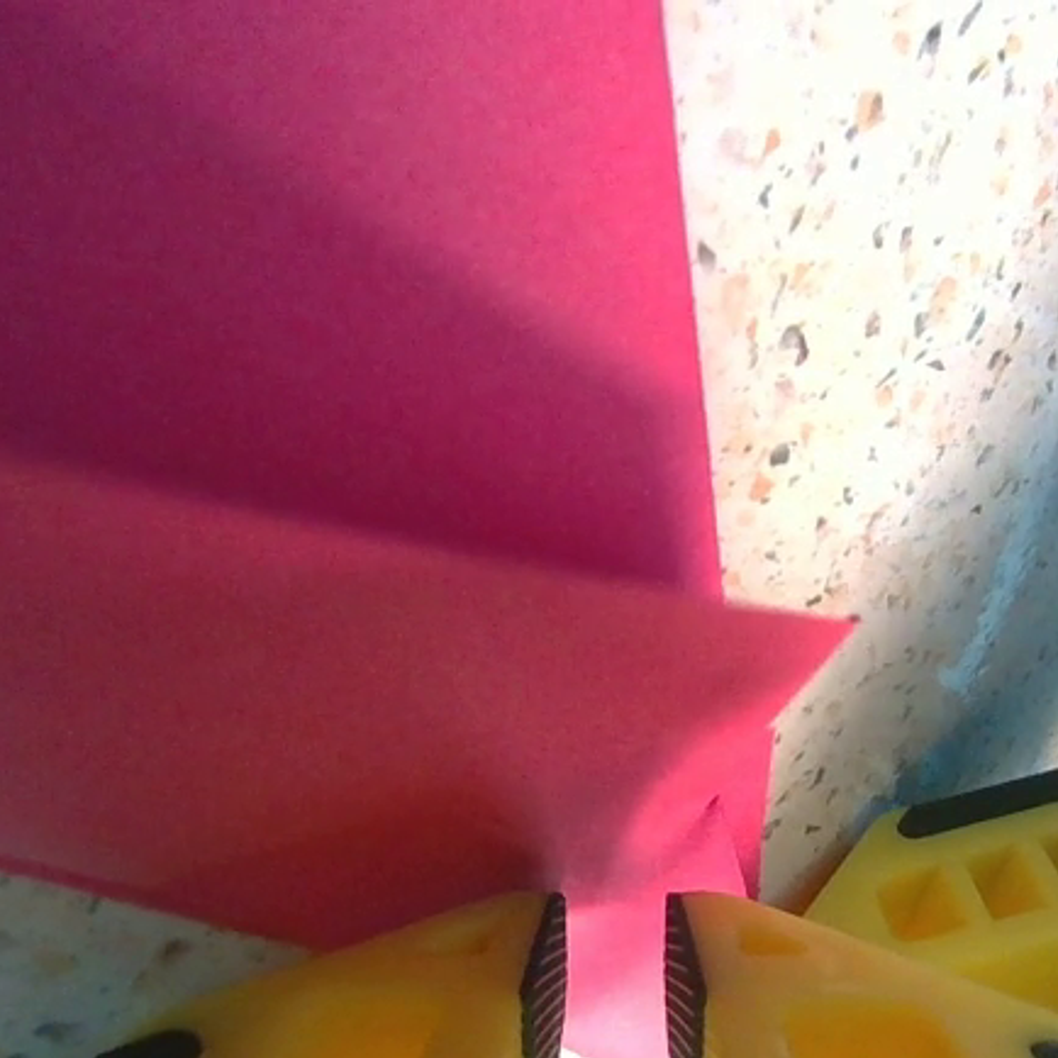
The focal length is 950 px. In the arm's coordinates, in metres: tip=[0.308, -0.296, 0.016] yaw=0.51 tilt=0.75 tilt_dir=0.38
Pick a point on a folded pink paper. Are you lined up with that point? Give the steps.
Folded pink paper: at (308, 488)
Where the gripper would land if lowered vertically: (588, 910)
Error right in the picture ≈ -0.019 m
Error up in the picture ≈ 0.053 m
Picture right, in the arm's axes = (cos(yaw), sin(yaw)) = (cos(0.51), sin(0.51)) = (0.873, 0.488)
Picture up, in the arm's axes = (-sin(yaw), cos(yaw)) = (-0.488, 0.873)
Move = error right × picture right + error up × picture up = -0.019 × (0.873, 0.488) + 0.053 × (-0.488, 0.873) = (-0.042, 0.037) m
Target = tip + move = (0.308, -0.296) + (-0.042, 0.037) = (0.266, -0.259) m
Distance to move = √((-0.042)² + 0.037²) = 0.056 m
Lined up (within 0.02 m)? 0.056 ≥ 0.02, so no
